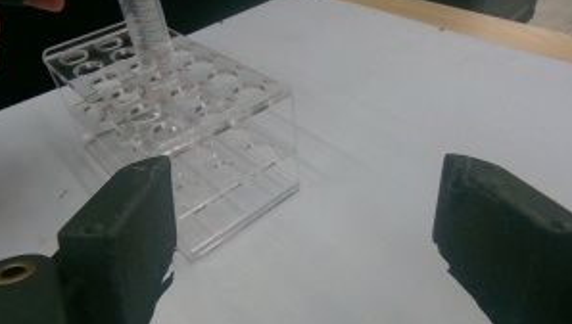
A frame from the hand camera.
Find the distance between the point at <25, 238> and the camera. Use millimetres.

The z-distance from the camera to the point at <25, 238> is 242 millimetres.

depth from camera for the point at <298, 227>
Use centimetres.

Looking through the camera, the point at <298, 227> is about 23.6 centimetres away.

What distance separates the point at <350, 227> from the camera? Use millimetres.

The camera is separated from the point at <350, 227> by 234 millimetres.

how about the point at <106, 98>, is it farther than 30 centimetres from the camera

No

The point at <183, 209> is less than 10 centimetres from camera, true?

No

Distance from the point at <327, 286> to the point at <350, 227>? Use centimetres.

The distance of the point at <350, 227> from the point at <327, 286> is about 4.1 centimetres.

